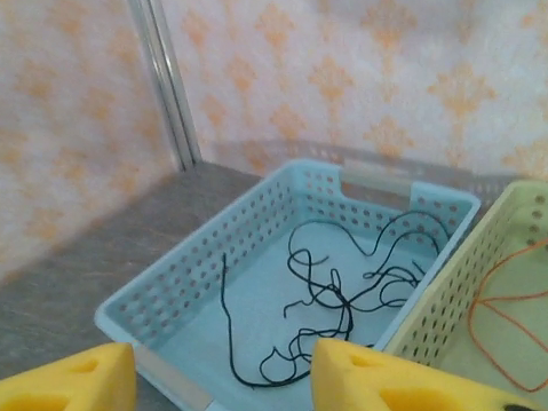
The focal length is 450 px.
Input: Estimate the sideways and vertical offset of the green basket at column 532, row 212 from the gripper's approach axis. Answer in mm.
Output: Right by 281 mm; down by 119 mm
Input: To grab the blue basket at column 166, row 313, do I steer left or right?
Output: Left
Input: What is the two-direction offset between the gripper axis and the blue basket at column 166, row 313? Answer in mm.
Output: Left by 52 mm; down by 218 mm
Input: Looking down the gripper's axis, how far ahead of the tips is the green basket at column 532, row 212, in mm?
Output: 283 mm
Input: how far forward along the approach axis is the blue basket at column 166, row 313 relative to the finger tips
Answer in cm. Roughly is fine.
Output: 26 cm
